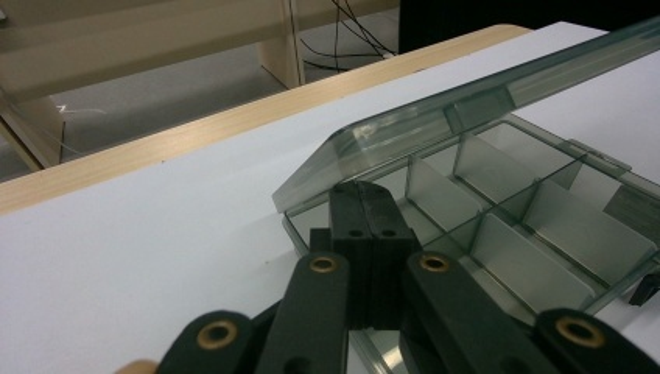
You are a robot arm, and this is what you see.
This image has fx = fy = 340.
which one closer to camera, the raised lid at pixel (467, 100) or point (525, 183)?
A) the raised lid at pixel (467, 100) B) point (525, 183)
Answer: A
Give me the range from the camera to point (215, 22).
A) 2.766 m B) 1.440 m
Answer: B
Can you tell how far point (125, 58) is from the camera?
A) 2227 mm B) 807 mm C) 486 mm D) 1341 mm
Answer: D
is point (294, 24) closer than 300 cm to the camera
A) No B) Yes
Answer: B
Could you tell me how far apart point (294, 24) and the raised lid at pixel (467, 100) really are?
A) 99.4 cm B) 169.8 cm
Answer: B
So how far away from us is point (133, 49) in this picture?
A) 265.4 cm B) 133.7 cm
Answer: B
